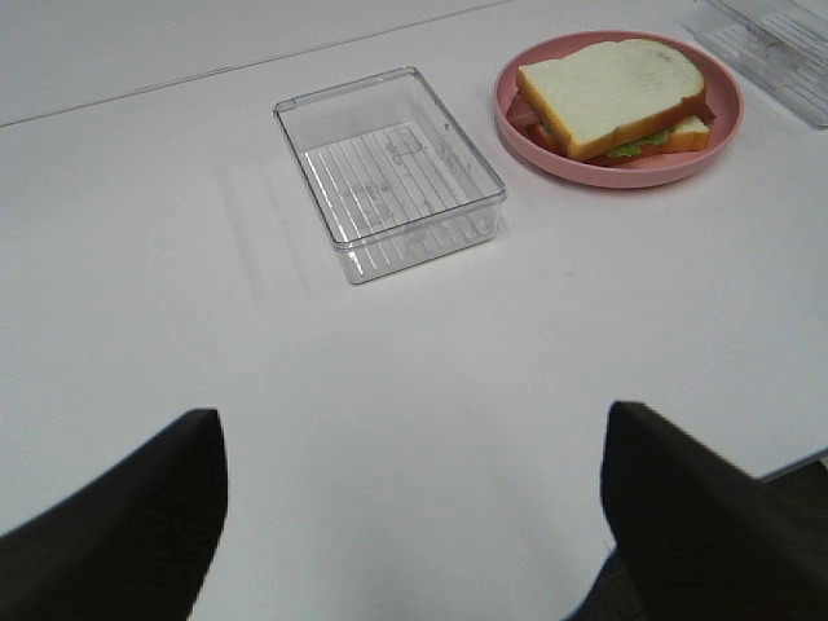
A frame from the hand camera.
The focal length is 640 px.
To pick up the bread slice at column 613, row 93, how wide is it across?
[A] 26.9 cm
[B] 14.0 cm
B
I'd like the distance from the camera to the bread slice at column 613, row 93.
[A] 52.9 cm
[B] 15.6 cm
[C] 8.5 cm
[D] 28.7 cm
A
